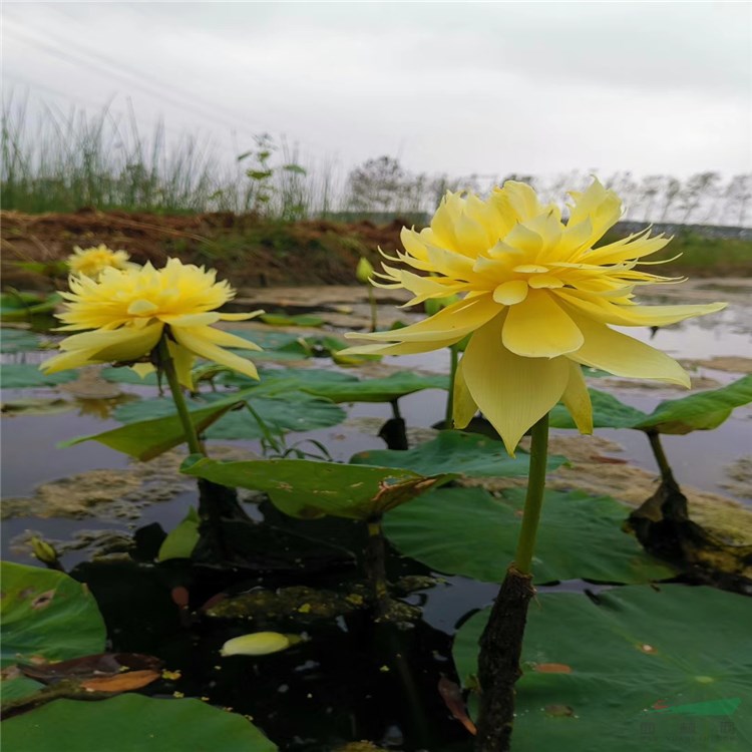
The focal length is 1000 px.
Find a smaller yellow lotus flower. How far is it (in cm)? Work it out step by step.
Pixel: (148, 317)
Opposite edges: (58, 317), (257, 315)
Apparent size = sqrt((257 - 58)^2 + (317 - 315)^2) = 199 px
Physical size ≈ 13.6 cm
Depth = focal length * physical size / apparent size = 1000 * 13.6 / 199 = 68.3 cm
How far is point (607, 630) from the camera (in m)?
0.591
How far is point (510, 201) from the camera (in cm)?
48.0
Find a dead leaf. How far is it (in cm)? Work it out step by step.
Pixel: (89, 667)
Opposite edges: (23, 673), (160, 661)
Apparent size = sqrt((160 - 23)^2 + (673 - 661)^2) = 138 px
Physical size ≈ 7.9 cm
Depth = focal length * physical size / apparent size = 1000 * 7.9 / 138 = 57.2 cm
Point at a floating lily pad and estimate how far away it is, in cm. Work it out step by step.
Pixel: (496, 530)
Opposite edges: (384, 524), (673, 571)
Apparent size = sqrt((673 - 384)^2 + (571 - 524)^2) = 293 px
Physical size ≈ 20.8 cm
Depth = focal length * physical size / apparent size = 1000 * 20.8 / 293 = 71.0 cm
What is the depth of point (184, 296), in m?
0.693
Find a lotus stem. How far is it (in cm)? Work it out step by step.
Pixel: (532, 495)
Opposite edges: (524, 574), (546, 413)
Apparent size = sqrt((546 - 524)^2 + (574 - 413)^2) = 162 px
Physical size ≈ 7.6 cm
Depth = focal length * physical size / apparent size = 1000 * 7.6 / 162 = 46.9 cm
